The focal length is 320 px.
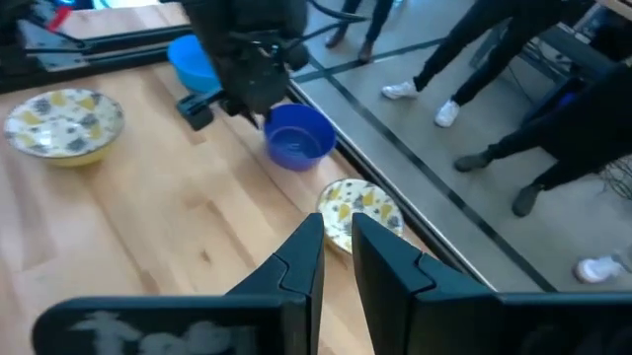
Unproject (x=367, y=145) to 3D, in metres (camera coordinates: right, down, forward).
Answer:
(0.312, -0.181, 1.866)

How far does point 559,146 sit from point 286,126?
174.5cm

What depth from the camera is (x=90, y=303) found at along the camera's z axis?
3.4 centimetres

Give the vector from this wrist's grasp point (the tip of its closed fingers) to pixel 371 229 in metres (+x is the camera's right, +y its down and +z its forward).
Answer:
(0.006, -0.003, -0.017)

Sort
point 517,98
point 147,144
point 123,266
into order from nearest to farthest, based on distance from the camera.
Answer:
point 123,266 < point 147,144 < point 517,98

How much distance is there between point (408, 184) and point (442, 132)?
590 millimetres

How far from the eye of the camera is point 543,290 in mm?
1573

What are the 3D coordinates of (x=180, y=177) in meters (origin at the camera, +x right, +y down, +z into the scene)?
(-0.189, 0.001, 0.454)

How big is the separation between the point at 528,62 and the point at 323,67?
2060 mm

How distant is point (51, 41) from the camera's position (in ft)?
1.62

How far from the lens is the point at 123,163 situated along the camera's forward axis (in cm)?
44.3

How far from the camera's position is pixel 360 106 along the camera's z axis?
2058mm

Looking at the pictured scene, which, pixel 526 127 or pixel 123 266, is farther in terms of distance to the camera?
pixel 526 127

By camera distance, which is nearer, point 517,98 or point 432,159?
point 432,159

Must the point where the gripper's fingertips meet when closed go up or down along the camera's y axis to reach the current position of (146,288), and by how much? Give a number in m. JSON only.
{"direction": "down", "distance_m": 0.107}

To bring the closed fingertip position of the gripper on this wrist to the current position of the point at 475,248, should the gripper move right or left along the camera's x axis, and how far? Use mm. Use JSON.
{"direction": "right", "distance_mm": 809}

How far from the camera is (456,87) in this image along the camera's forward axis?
8.228 feet

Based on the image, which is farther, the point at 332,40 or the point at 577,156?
the point at 332,40

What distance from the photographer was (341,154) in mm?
561

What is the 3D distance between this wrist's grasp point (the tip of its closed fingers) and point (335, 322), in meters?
0.32

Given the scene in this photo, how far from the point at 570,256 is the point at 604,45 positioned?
1204mm

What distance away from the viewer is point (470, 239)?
5.415 ft

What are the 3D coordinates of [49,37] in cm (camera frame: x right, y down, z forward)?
(-40.8, -21.5, 49.2)

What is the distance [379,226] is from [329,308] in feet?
1.12

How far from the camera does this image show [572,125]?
1.56 metres

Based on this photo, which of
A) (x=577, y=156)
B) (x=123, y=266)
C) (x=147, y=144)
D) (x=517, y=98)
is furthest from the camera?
(x=517, y=98)

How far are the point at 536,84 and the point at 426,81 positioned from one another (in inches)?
55.62
